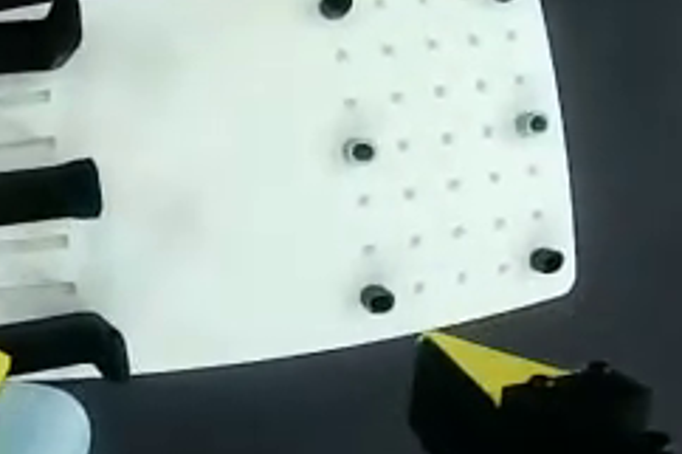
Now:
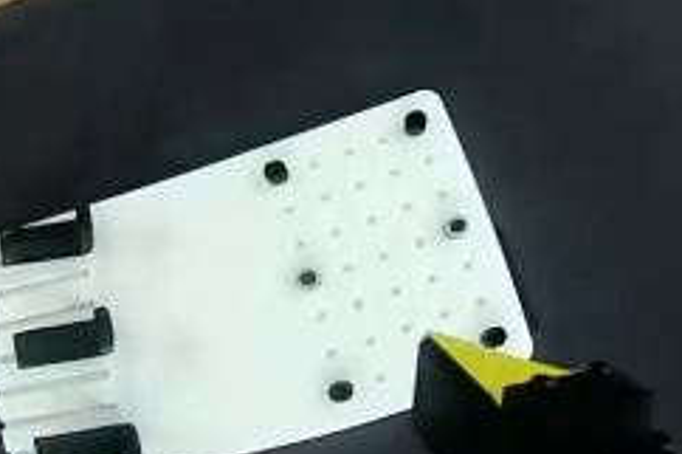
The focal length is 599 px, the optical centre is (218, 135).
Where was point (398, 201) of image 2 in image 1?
[472, 76]
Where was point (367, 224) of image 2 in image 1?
[433, 95]
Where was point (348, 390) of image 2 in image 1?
[382, 297]
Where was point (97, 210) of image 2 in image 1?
[74, 9]
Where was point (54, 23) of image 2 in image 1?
out of view
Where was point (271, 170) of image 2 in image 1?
out of view
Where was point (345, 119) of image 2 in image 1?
out of view
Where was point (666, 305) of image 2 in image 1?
out of view
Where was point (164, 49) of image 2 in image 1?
out of view
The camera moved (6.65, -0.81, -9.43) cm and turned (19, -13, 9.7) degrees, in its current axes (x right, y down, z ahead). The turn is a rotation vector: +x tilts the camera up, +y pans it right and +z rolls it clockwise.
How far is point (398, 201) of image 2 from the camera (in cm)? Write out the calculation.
In image 1: (472, 76)
Lens distortion: too large to triangulate
Estimated depth ~ 30.3 cm
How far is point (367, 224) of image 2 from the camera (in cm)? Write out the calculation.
In image 1: (433, 95)
Lens distortion: too large to triangulate
Estimated depth ~ 30.3 cm
